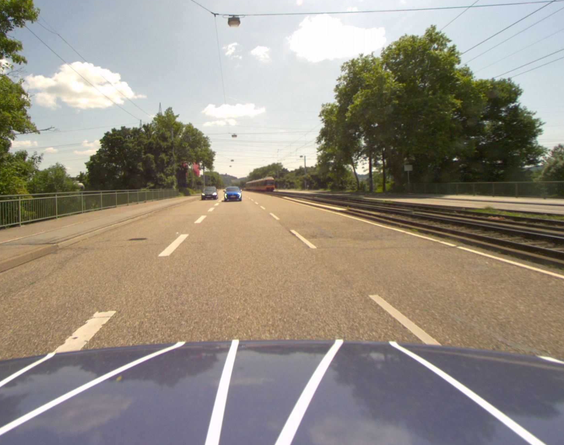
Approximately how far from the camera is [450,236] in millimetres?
11137

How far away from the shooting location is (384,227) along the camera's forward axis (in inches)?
450

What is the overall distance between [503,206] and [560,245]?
14.3 m

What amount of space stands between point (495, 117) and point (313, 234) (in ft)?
144

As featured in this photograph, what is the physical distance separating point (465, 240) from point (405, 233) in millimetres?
1445

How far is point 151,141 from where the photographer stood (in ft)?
137

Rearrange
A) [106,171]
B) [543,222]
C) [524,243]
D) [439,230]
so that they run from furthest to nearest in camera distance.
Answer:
[106,171], [543,222], [439,230], [524,243]

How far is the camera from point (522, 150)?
4176 centimetres

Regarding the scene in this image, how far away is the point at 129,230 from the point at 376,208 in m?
15.8

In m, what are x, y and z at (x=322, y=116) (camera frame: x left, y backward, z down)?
(-6.14, -49.59, -17.14)

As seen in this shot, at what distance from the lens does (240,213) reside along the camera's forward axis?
17991mm

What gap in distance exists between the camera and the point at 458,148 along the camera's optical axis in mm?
36231

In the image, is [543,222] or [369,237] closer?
[369,237]

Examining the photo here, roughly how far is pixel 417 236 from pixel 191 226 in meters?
8.00

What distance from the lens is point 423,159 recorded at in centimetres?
4217

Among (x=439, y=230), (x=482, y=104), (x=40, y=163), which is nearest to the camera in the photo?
(x=439, y=230)

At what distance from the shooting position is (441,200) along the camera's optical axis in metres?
29.0

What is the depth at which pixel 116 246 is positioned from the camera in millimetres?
8230

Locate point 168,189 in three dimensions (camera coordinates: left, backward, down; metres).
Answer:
(16.29, -41.18, -4.58)

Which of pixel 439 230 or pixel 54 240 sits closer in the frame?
pixel 54 240

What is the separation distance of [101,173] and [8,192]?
3072 cm

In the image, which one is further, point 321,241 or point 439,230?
point 439,230

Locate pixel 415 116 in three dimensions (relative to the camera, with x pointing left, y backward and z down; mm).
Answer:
(-14859, -36835, -12332)
